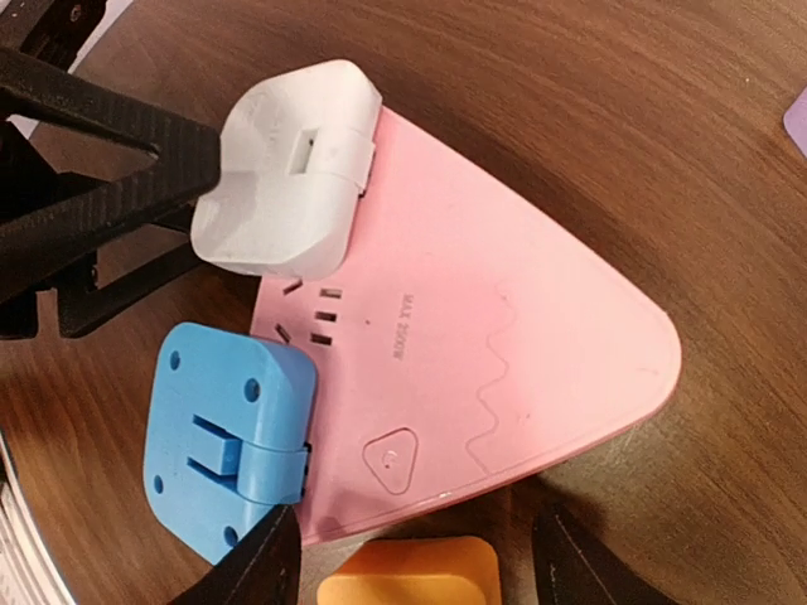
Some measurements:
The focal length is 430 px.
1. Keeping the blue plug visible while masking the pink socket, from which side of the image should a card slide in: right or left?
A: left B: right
B
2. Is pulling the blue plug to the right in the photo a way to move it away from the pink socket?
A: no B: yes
A
